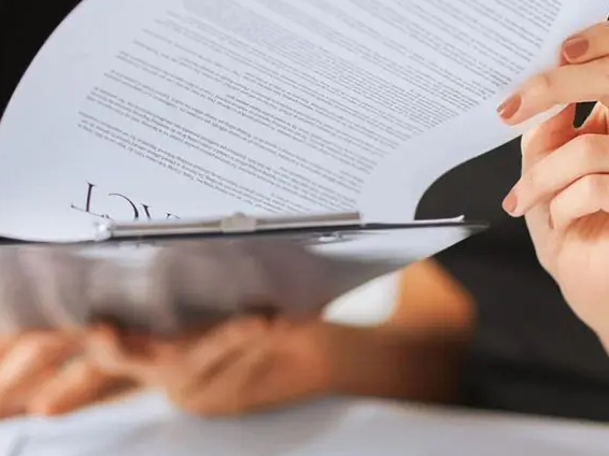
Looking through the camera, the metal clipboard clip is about 64.1 centimeters away.
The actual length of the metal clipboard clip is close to 11.0 centimeters.
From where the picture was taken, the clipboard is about 72.9 centimeters away.
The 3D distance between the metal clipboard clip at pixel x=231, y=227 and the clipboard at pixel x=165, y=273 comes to 9.6 centimeters.
